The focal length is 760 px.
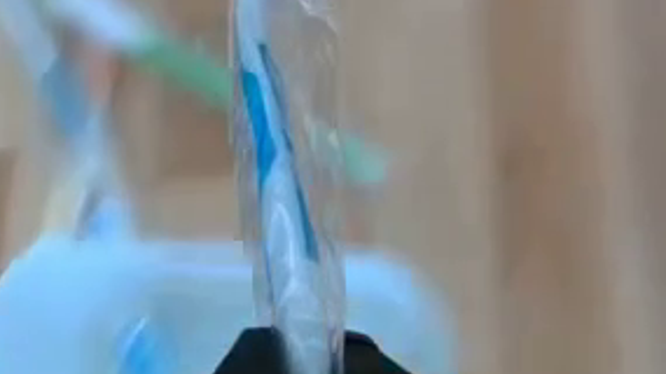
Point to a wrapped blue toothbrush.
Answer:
(272, 162)

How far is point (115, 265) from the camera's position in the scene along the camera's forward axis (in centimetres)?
22.6

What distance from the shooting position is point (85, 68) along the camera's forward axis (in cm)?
33.6

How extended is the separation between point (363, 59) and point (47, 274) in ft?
0.48

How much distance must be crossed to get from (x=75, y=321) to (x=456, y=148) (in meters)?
0.15

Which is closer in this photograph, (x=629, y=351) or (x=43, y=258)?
(x=43, y=258)

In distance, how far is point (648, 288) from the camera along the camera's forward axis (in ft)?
0.83

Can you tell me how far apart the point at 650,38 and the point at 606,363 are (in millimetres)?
111

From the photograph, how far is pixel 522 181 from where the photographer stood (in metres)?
0.27

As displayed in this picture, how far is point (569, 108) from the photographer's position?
10.88 inches

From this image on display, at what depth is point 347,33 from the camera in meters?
0.31

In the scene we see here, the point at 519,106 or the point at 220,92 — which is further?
the point at 220,92

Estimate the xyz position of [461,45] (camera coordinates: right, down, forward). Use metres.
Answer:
(0.046, -0.052, 0.294)

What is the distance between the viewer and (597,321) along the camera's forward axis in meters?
0.25

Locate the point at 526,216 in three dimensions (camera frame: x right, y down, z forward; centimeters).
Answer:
(6.5, 1.0, 26.9)

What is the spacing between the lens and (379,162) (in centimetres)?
28.9

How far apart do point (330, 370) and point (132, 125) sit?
0.25 m

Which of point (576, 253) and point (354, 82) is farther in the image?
point (354, 82)
